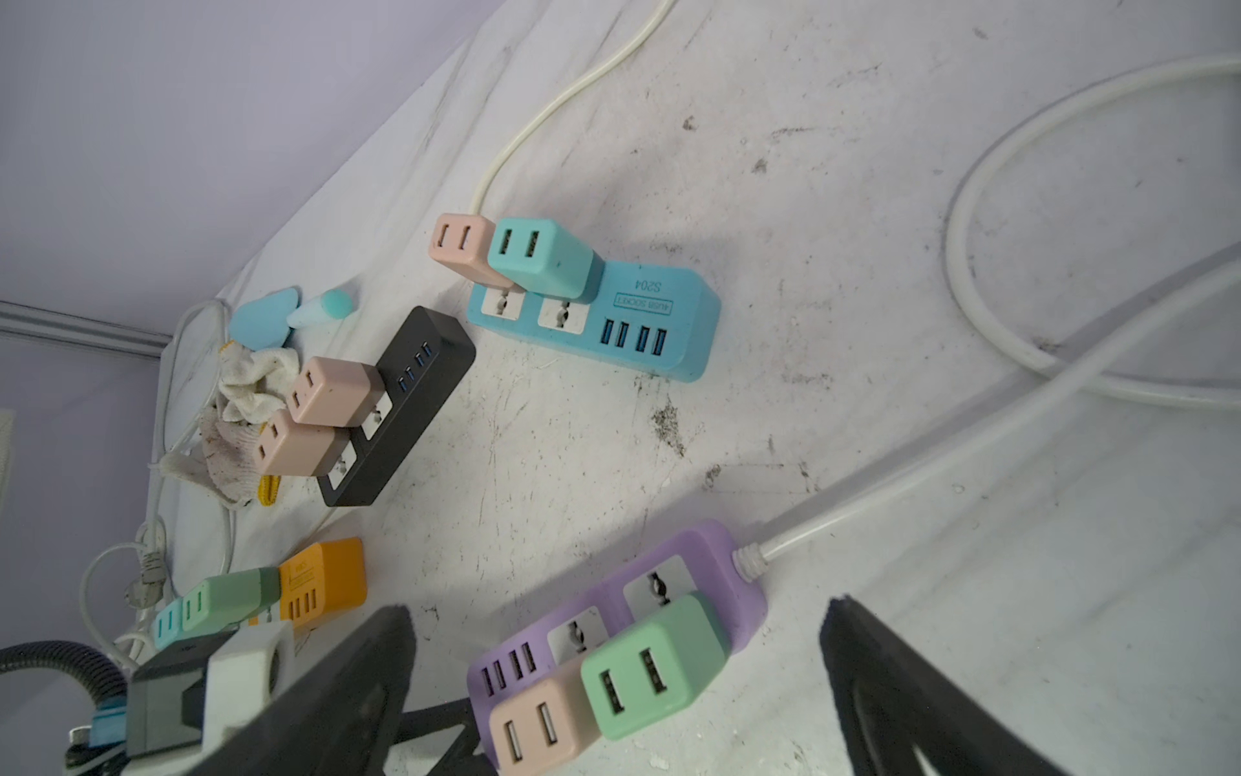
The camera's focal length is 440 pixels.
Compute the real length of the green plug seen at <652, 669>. I'd guess 5.7 centimetres.
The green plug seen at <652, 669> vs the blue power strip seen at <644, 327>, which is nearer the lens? The green plug is nearer.
